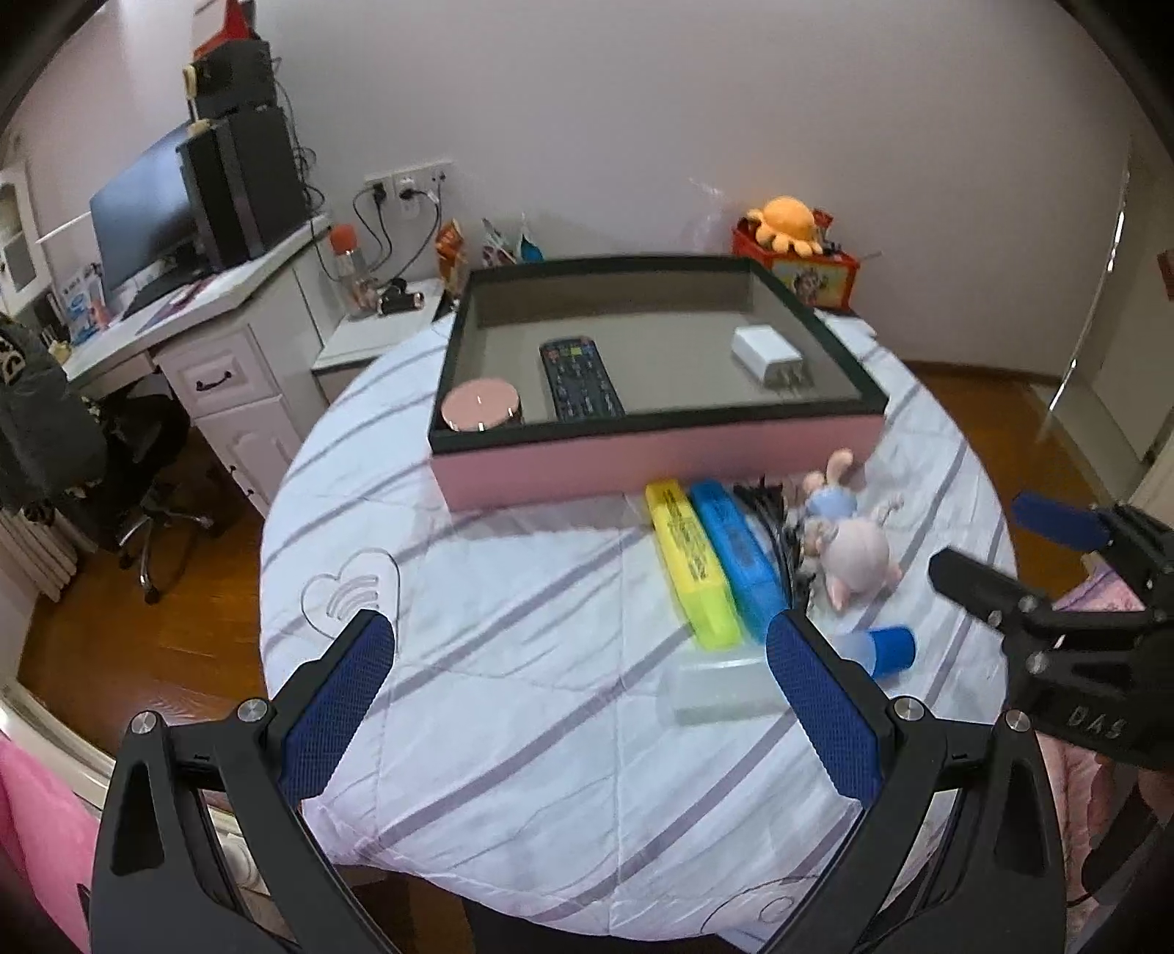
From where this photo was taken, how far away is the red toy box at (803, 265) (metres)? 0.967m.
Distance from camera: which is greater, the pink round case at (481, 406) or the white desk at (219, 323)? The white desk.
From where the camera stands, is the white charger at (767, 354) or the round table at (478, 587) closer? The round table.
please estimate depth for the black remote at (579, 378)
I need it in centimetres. 31.4cm.
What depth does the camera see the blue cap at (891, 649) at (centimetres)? 16.2cm.
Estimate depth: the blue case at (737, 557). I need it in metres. 0.218m.
